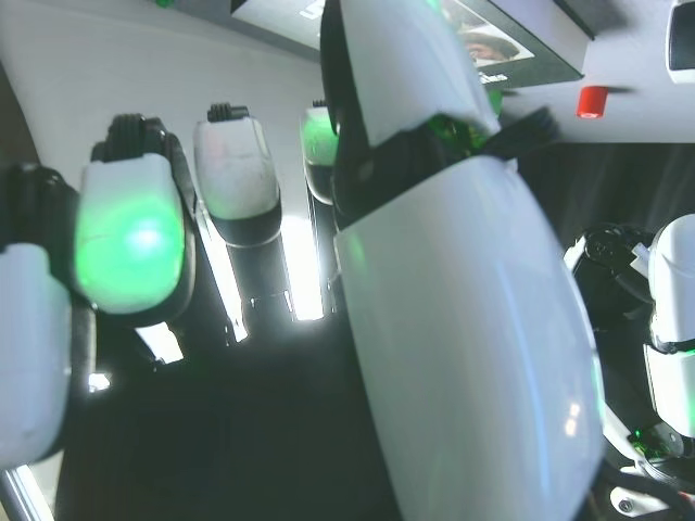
greater camera distance (point (255, 88), point (42, 132)): point (255, 88)
point (565, 53) depth: 27.0 cm
farther from viewpoint point (607, 60) vs point (55, 94): point (607, 60)
depth at point (613, 124): 49.8 cm
